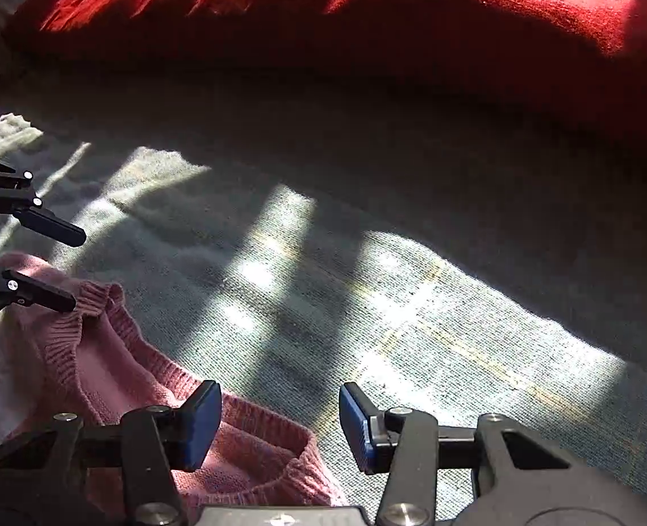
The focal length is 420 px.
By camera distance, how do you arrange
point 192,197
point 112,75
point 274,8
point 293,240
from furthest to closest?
point 112,75 → point 274,8 → point 192,197 → point 293,240

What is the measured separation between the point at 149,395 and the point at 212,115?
30.8 cm

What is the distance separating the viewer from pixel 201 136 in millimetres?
397

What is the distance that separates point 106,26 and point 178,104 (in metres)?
0.27

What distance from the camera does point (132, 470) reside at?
6.5cm

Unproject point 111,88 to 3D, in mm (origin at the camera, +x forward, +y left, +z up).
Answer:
(553, 317, 275)

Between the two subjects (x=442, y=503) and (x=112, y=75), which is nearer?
(x=442, y=503)

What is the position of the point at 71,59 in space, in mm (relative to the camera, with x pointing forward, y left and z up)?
(654, 480, 414)

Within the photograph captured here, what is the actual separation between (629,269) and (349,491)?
0.22m

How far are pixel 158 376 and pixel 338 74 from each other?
31.4 centimetres

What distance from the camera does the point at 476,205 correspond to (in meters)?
0.28

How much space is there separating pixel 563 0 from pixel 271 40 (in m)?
0.28

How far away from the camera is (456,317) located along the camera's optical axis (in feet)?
0.75

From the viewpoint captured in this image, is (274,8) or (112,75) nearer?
(274,8)

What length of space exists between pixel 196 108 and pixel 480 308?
1.201 ft

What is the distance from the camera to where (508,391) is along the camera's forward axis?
0.646ft

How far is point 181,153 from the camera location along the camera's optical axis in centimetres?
38.3

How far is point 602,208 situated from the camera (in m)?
0.26

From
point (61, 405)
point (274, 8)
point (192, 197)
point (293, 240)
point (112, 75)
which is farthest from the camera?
point (112, 75)

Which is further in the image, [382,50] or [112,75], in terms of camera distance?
[112,75]

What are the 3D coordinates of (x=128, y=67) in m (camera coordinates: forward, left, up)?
(0.573, 0.302, 0.319)

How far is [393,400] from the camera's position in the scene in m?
0.20

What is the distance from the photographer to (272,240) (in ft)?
0.93
